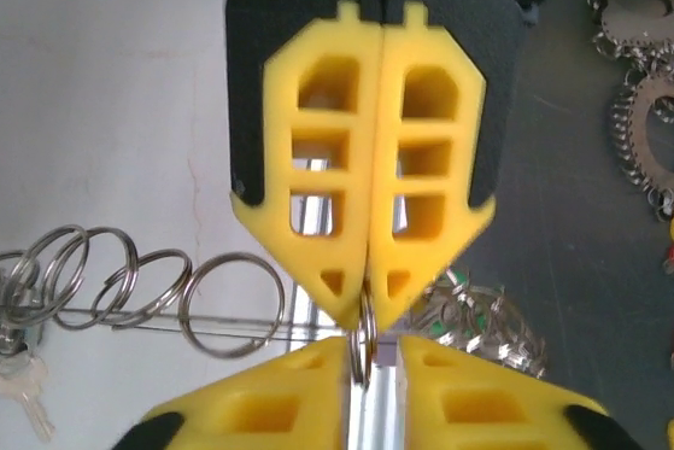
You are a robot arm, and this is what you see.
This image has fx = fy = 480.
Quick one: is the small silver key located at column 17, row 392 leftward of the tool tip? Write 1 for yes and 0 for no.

1

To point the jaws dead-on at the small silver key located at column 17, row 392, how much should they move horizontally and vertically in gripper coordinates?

8.0 inches left, 6.1 inches down

